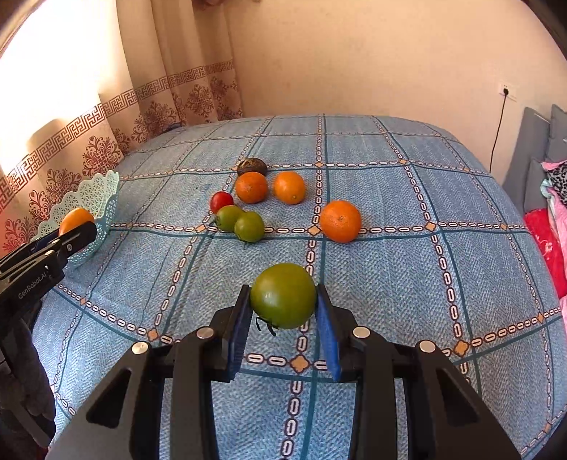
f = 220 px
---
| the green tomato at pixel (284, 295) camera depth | 4 inches |
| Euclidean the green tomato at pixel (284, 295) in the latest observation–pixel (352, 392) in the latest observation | 4 inches |
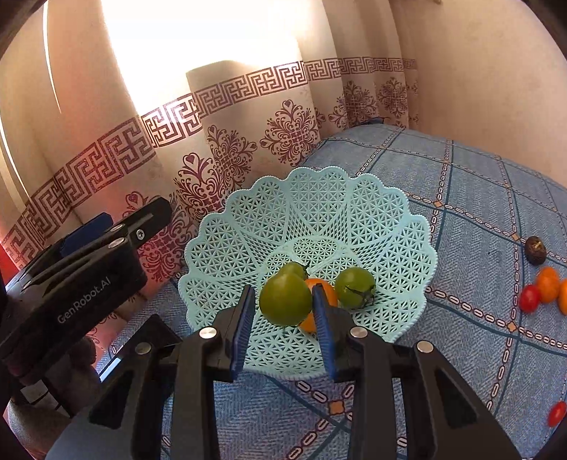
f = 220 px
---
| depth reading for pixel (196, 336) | 3 inches |
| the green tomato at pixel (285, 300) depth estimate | 4 inches |
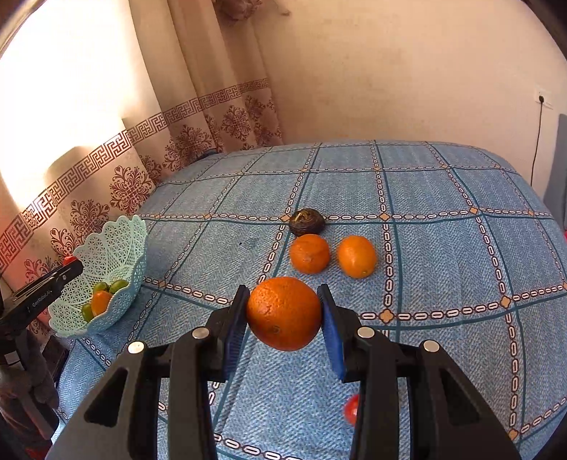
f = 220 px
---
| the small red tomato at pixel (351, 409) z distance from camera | 4 inches |
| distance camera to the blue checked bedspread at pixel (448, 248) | 7 inches |
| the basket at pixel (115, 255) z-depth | 12 inches |
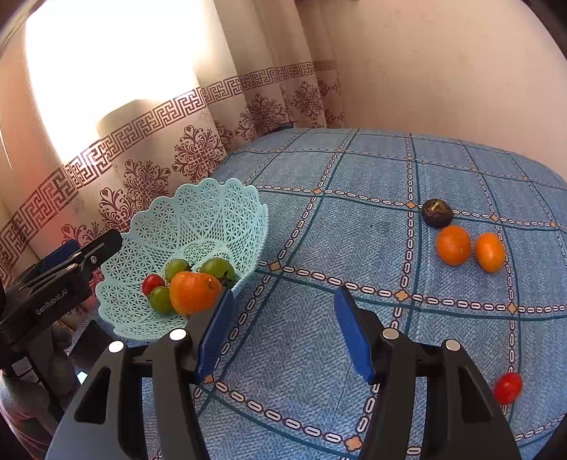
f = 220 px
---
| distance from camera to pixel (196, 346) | 3 inches |
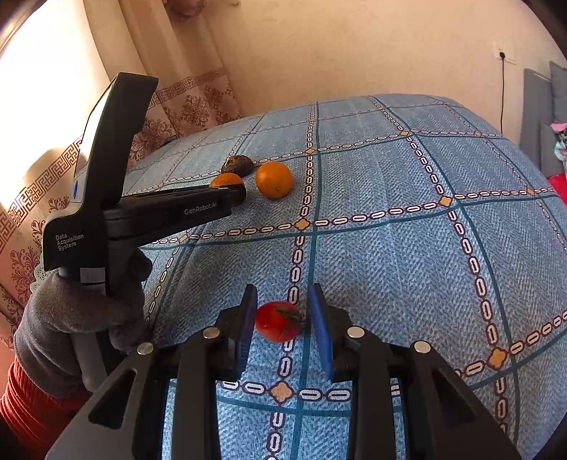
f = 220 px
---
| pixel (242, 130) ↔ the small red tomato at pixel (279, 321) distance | 16 inches |
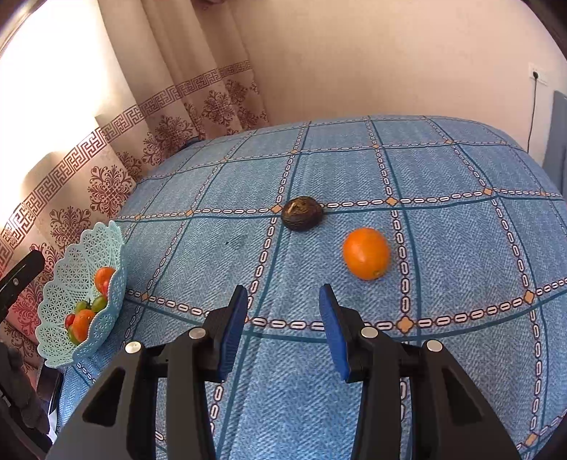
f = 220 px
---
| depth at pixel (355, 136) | 13 inches |
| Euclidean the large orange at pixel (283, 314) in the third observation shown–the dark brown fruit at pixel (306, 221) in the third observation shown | 6 inches |
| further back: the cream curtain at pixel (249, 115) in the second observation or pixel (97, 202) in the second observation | The cream curtain at pixel (249, 115) in the second observation |
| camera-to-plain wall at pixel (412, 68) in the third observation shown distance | 26 inches |
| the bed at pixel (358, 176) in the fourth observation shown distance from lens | 12 inches |
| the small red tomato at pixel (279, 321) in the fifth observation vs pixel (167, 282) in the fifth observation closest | The small red tomato at pixel (279, 321) in the fifth observation |
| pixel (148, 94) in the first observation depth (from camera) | 21 inches |
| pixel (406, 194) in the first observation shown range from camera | 9 inches |
